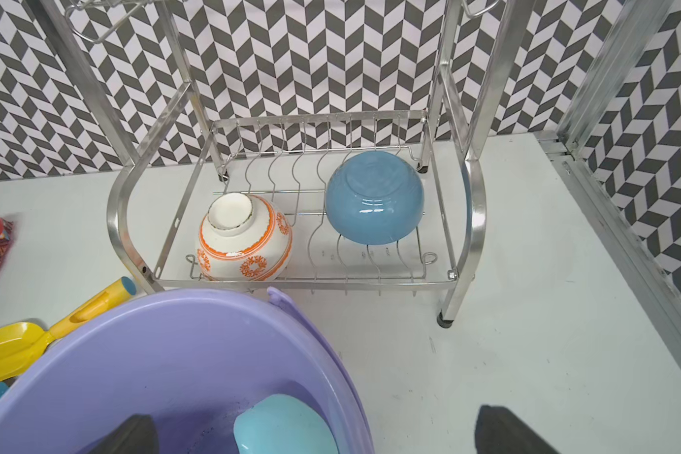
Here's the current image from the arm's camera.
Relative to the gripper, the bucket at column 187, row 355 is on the left.
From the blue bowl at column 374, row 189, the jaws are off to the left as seen in the photo.
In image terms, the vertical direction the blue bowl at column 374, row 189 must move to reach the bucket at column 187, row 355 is down.
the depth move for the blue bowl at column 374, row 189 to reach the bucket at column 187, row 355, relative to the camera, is closer
